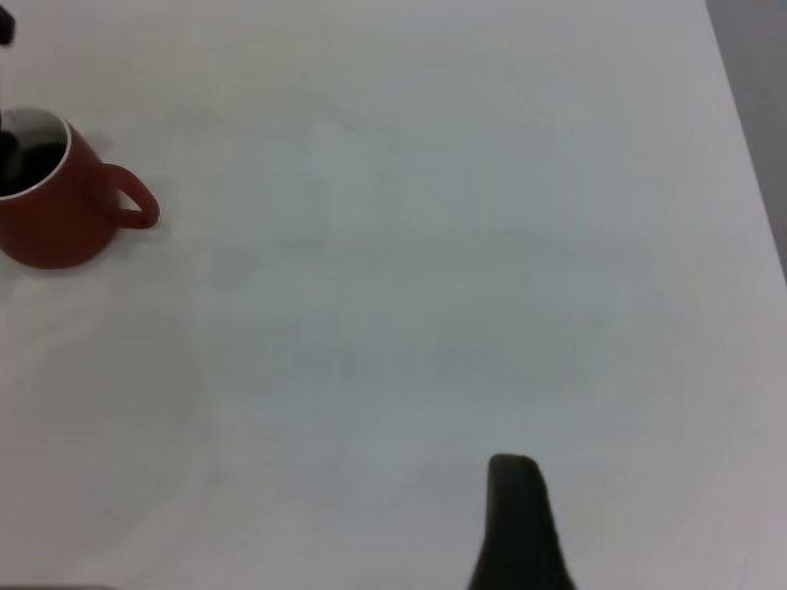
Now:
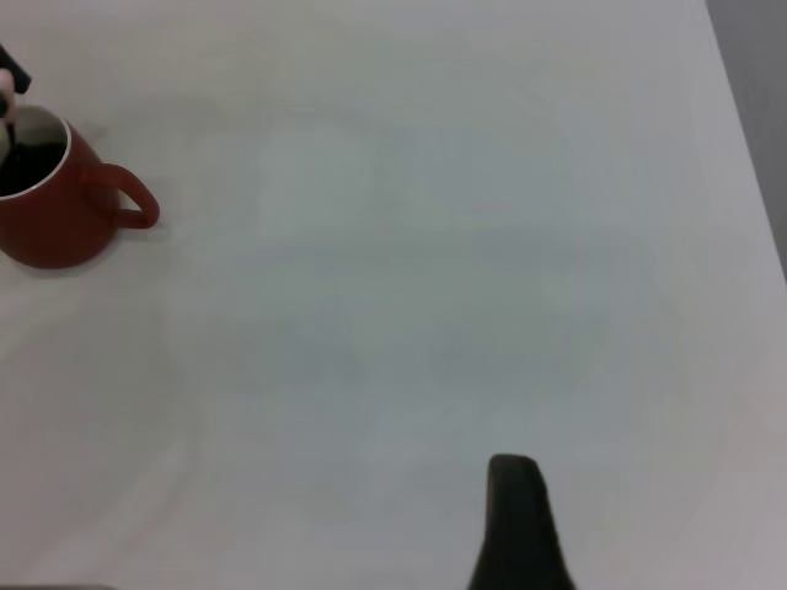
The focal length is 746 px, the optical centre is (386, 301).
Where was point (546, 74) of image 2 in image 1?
[546, 74]
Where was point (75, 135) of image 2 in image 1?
[75, 135]
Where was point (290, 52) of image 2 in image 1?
[291, 51]
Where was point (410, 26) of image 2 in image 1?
[410, 25]
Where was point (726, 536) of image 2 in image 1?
[725, 536]
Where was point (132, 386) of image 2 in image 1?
[132, 386]
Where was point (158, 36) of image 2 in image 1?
[158, 35]
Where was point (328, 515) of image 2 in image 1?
[328, 515]
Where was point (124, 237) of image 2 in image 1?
[125, 237]
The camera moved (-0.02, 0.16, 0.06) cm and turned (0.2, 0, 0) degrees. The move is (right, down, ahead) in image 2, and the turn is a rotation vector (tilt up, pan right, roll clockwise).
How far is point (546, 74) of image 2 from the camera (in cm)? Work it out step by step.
Match in image 1: (546, 74)
Lens distortion: small
Without the rotation = (546, 74) rotated by (-0.2, 0, 0) degrees = (546, 77)
Disparity in y = 77 - 74 = 3 px, too small to triangulate
Depth by eye ~ 65.6 cm
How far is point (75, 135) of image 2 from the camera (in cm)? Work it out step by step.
Match in image 1: (75, 135)
Lens distortion: small
Without the rotation = (75, 135) rotated by (-0.2, 0, 0) degrees = (75, 138)
Disparity in y = 138 - 135 = 3 px, too small to triangulate
Depth by eye ~ 50.0 cm
